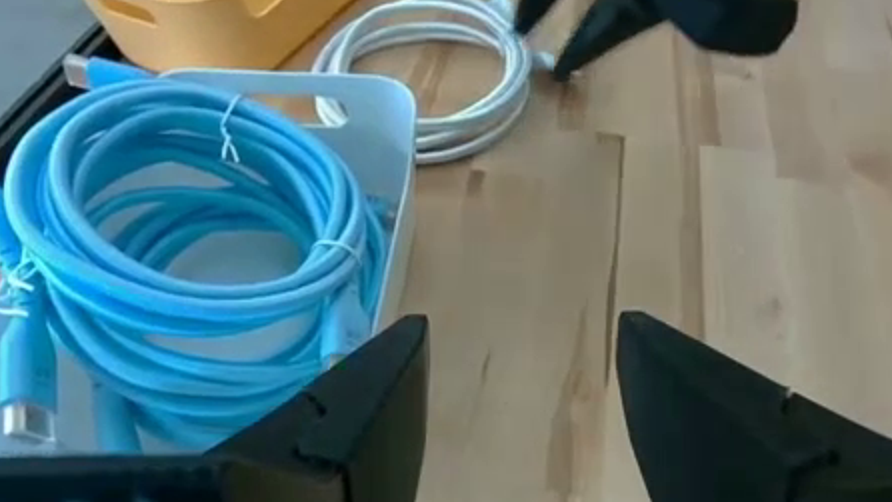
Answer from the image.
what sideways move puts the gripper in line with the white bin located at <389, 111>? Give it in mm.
left 48 mm
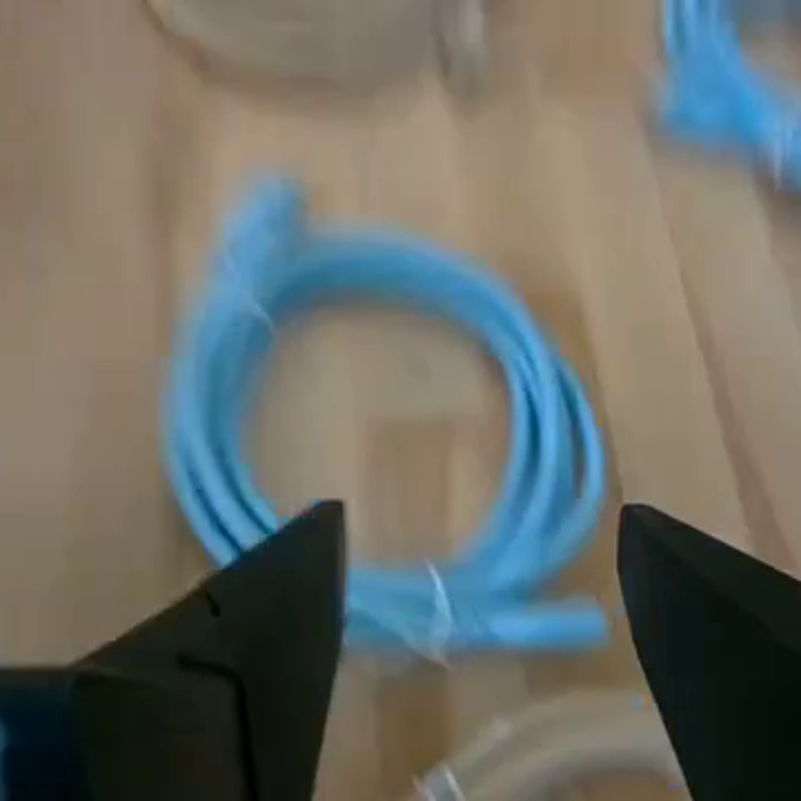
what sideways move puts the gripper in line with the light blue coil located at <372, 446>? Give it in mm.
left 27 mm
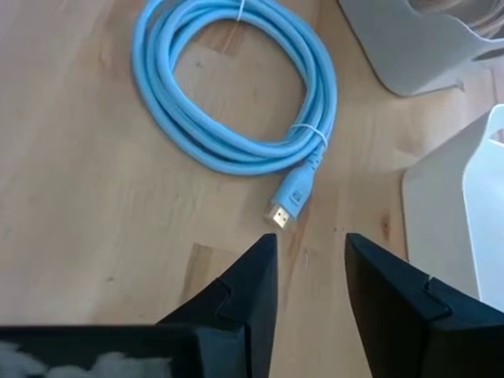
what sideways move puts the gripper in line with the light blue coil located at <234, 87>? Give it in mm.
left 45 mm
